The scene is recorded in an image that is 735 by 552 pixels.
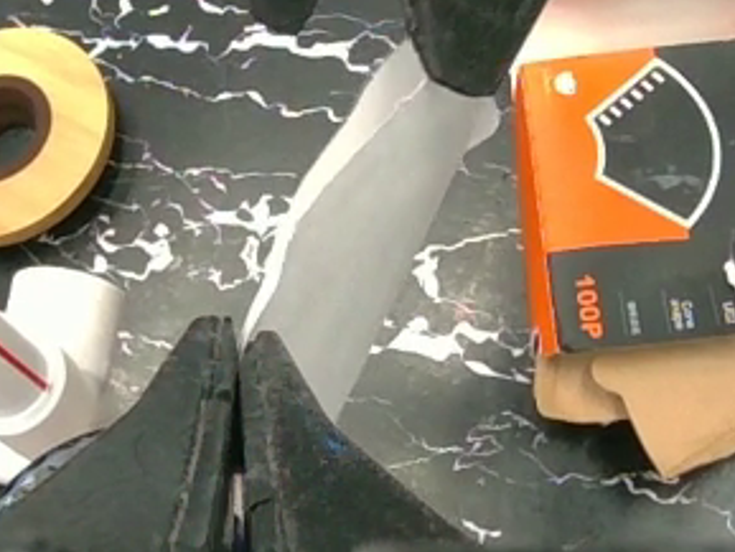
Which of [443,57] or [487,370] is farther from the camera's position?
[487,370]

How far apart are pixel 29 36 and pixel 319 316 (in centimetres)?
45.0

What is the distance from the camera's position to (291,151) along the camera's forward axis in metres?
0.538

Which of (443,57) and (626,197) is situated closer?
(443,57)

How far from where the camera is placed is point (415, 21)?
6.63 inches

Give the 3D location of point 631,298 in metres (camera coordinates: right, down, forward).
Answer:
(0.099, 0.008, 0.434)

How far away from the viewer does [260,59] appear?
0.559 meters

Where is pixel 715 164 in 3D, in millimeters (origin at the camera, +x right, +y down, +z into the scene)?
(137, -45, 452)

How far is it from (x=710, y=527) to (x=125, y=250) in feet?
0.935

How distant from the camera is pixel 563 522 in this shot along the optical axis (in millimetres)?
461

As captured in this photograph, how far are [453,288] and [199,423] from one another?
402 millimetres

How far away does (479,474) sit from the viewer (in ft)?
1.548

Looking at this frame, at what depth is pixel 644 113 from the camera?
1.515ft

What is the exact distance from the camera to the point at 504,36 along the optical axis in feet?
0.567

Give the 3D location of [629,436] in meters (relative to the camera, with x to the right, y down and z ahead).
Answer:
(0.106, 0.065, 0.471)

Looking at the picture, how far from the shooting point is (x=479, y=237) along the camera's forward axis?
20.06 inches

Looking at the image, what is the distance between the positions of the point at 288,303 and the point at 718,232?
12.89 inches

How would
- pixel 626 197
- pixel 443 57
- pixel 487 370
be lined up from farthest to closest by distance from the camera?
1. pixel 487 370
2. pixel 626 197
3. pixel 443 57

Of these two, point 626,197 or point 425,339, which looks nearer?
point 626,197

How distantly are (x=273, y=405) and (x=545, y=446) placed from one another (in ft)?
1.236

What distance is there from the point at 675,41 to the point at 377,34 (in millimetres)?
151

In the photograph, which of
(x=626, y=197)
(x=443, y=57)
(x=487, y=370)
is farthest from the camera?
(x=487, y=370)

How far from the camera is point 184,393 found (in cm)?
11.2
